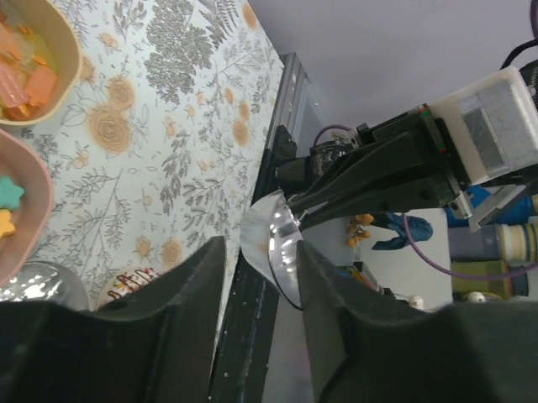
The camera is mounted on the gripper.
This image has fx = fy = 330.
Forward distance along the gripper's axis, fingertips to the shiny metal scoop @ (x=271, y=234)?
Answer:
About 3.3 centimeters, forward only.
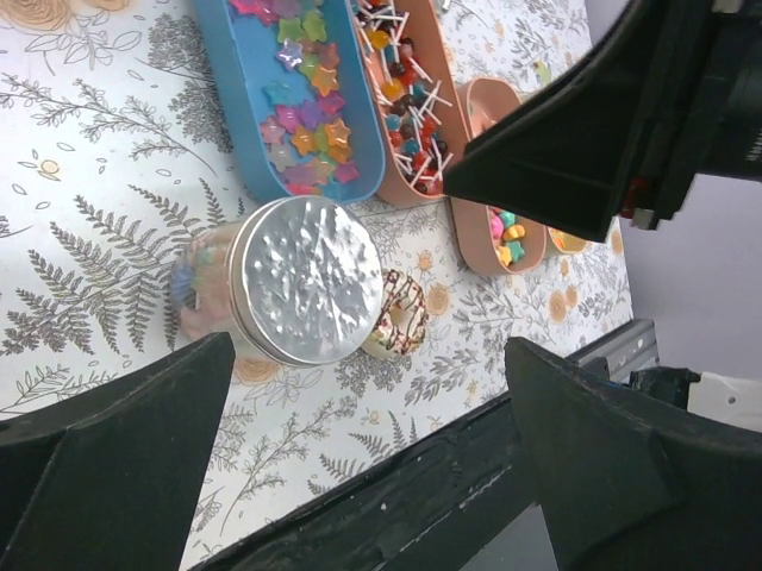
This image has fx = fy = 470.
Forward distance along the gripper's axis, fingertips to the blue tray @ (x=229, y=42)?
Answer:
About 21.0 centimeters, forward only.
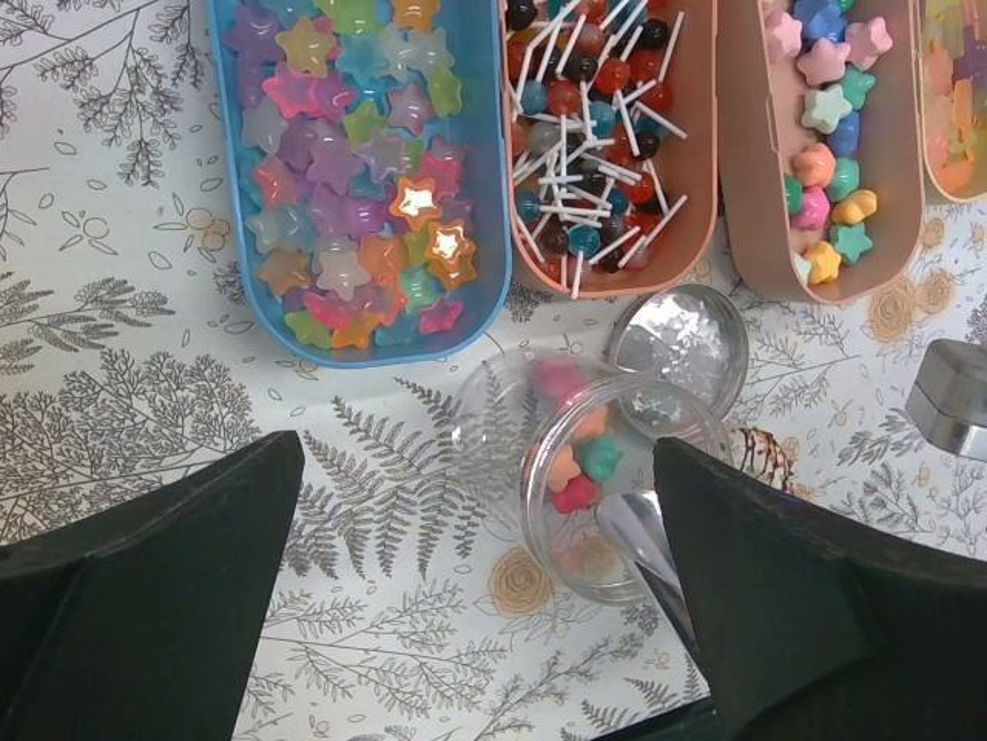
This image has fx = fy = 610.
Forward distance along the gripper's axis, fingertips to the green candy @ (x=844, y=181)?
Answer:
About 21.1 centimeters, forward only.
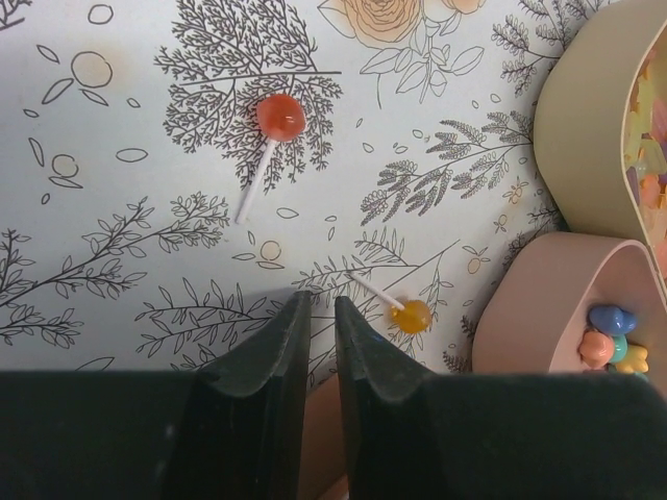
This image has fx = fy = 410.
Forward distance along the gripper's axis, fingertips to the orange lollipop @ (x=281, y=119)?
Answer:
About 2.6 centimeters, forward only.
